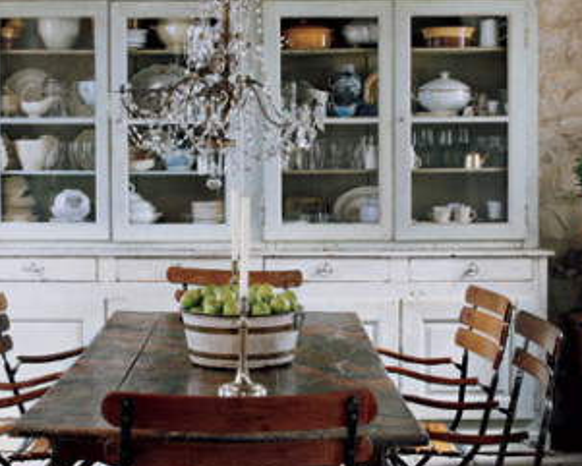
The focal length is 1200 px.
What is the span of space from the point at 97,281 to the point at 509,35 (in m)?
2.49

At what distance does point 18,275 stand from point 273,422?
3.61 metres

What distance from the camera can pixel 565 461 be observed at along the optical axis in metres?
6.08

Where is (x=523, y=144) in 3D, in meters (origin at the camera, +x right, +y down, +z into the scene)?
(1.21, -0.46, 6.34)

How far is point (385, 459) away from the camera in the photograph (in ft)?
10.7

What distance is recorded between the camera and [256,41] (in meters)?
6.31

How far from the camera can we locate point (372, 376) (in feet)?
12.6

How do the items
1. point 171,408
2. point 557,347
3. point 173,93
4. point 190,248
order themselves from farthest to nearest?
point 190,248 > point 173,93 > point 557,347 > point 171,408

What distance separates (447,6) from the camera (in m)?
6.33

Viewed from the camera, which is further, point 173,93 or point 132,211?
point 132,211

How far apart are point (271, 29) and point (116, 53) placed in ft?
2.69

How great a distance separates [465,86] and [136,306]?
6.81 ft

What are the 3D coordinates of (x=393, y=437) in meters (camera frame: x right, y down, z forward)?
(0.26, 0.52, 3.06)

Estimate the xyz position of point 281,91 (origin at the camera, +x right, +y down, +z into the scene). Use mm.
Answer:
(-52, -742, 6351)

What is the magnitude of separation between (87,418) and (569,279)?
4.16m

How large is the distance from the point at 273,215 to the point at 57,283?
3.88ft

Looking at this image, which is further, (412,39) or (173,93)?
(412,39)

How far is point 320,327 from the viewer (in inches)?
187

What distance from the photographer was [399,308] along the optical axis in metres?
6.20

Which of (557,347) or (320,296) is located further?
(320,296)

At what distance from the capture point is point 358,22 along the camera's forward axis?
6369mm

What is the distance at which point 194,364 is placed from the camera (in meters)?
4.01

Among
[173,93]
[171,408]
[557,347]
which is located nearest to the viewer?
[171,408]
